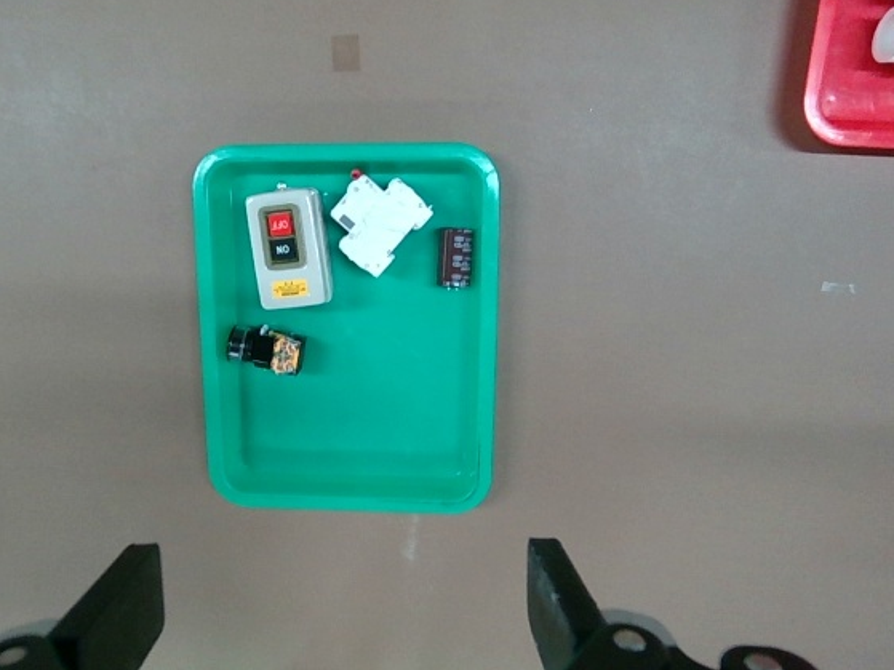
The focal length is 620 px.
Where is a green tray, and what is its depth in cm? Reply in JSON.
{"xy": [379, 427], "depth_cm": 59.0}
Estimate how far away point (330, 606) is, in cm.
63.0
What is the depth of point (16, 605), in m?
0.657
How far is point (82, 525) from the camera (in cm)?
63.3
